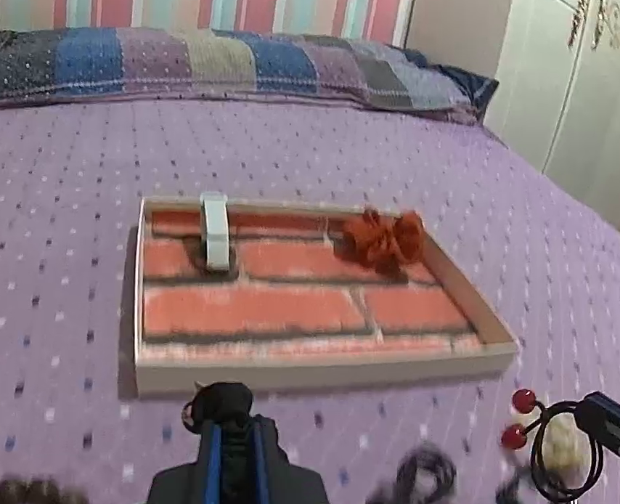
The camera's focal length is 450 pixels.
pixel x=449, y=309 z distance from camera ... 46 cm
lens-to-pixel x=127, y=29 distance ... 125 cm
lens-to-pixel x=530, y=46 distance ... 132 cm
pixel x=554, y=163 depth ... 163 cm
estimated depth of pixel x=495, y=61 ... 133 cm
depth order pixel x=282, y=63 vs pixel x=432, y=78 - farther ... pixel x=432, y=78
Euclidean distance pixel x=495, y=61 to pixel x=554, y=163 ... 55 cm
